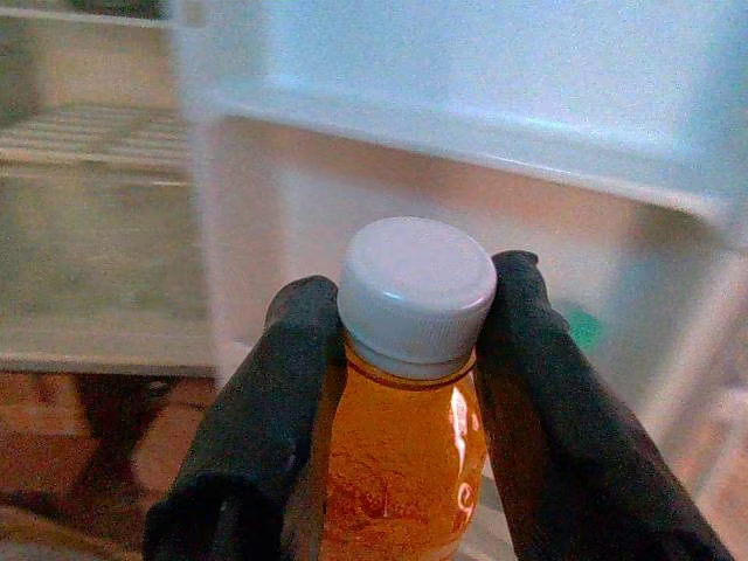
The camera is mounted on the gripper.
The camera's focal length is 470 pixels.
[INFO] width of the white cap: 2.5 centimeters
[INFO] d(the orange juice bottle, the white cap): 3.8 centimeters
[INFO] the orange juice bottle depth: 9.6 centimeters
